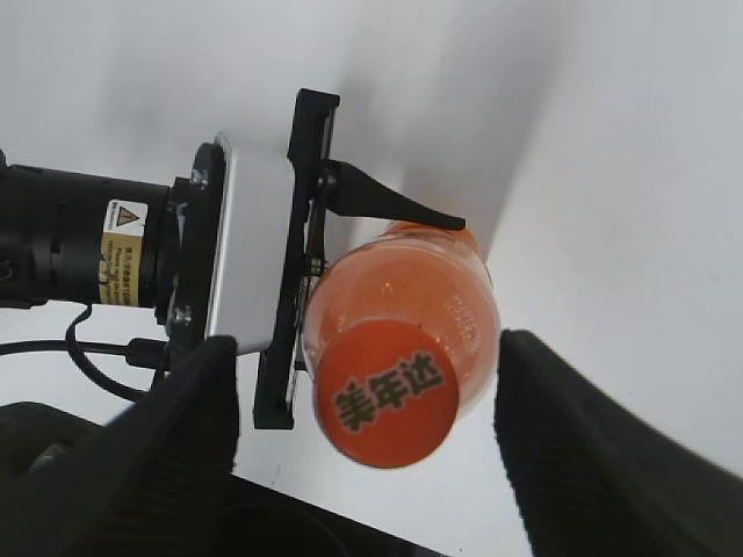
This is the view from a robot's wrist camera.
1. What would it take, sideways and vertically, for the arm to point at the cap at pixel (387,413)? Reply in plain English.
The move is 0.3 cm right and 0.2 cm down.
